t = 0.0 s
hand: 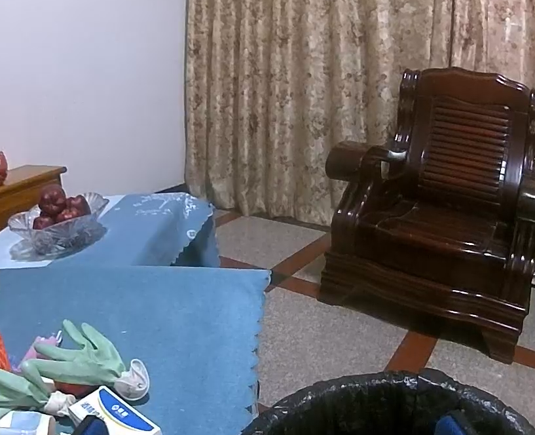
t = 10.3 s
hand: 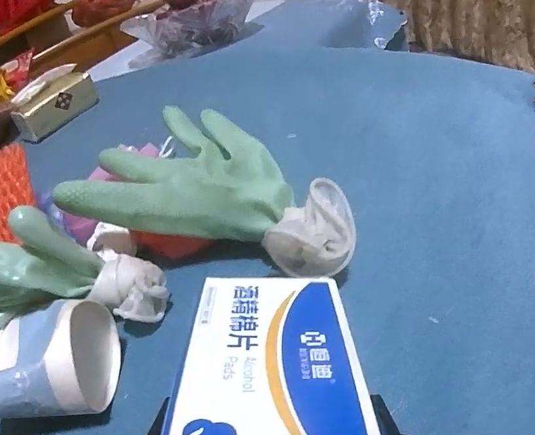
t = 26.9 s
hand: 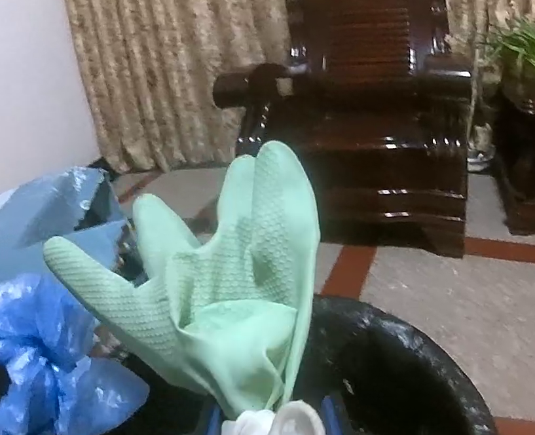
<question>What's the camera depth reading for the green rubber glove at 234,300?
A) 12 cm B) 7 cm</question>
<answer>A</answer>
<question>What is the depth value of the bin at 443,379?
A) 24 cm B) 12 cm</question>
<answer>A</answer>
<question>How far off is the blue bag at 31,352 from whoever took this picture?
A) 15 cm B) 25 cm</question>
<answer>A</answer>
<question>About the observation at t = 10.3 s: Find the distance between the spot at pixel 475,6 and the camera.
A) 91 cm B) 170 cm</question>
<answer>B</answer>
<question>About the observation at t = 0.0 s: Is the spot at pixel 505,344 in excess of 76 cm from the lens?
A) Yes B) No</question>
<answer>A</answer>
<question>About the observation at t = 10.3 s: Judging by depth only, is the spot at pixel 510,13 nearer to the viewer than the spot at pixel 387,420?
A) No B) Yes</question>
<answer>A</answer>
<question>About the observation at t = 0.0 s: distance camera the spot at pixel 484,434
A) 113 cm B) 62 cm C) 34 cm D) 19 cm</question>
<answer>C</answer>
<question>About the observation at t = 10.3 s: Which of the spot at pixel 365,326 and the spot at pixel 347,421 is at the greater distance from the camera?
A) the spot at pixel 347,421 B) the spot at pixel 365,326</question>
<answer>B</answer>
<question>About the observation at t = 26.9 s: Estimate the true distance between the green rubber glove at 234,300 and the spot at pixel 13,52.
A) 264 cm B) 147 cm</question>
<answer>A</answer>
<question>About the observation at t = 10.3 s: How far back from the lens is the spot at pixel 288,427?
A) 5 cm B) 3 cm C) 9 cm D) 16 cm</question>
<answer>C</answer>
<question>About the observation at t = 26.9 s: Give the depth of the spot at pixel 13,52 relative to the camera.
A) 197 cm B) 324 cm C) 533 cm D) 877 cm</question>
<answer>A</answer>
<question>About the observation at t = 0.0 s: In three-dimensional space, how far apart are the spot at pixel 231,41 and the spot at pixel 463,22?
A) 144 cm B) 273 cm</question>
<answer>A</answer>
